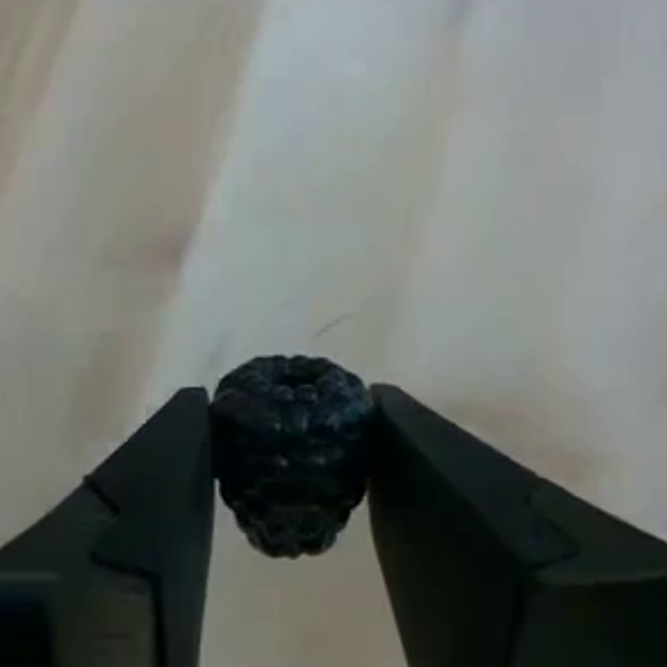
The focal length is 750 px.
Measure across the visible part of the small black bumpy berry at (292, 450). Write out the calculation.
Actual span ≈ 2.7 cm
Edges: (292, 356), (292, 556)
Span in pixels = 556 - 356 = 200 px
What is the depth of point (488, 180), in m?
0.156
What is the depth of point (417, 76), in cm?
16.3
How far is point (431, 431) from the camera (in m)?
0.087
